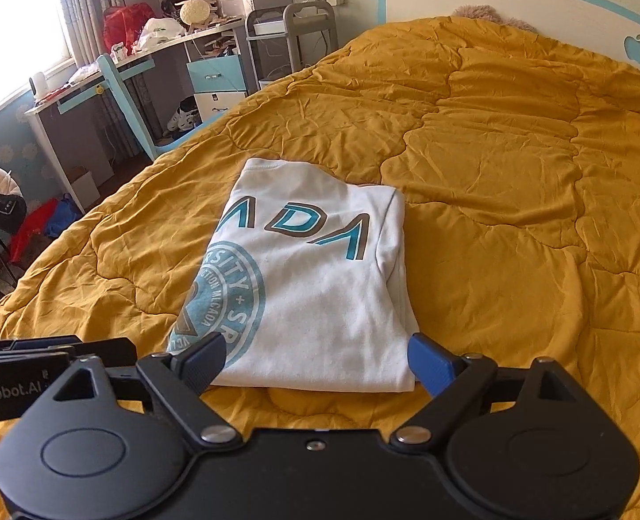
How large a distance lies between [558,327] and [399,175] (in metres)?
0.33

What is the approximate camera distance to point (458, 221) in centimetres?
41.9

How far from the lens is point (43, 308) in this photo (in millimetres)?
337

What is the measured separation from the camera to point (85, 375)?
70mm

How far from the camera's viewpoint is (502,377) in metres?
0.08

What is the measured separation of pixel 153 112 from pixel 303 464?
2451mm

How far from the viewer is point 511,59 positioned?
25.18 inches

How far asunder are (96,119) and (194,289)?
82.20 inches

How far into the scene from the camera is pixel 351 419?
0.25 meters

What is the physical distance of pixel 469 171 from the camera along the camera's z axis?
0.50 metres

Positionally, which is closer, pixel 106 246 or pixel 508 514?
pixel 508 514

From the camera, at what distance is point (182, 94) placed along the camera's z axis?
200.6 centimetres

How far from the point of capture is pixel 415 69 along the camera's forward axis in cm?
72.8

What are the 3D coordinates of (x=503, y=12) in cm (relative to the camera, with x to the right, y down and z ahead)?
(65.3, -87.9, 77.4)

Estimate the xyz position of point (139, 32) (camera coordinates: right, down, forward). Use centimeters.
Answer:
(-101.1, -129.0, 131.1)

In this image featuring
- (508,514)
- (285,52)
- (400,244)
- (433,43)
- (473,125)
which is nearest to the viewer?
(508,514)

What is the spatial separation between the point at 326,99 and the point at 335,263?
0.54 meters

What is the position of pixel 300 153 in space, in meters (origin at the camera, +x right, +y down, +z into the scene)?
(-0.034, -0.188, 0.559)

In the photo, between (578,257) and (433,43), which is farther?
(433,43)

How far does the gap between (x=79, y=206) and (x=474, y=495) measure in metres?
1.89

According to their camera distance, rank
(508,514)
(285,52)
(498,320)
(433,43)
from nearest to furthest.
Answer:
(508,514) < (498,320) < (433,43) < (285,52)

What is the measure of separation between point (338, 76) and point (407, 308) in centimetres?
69.1
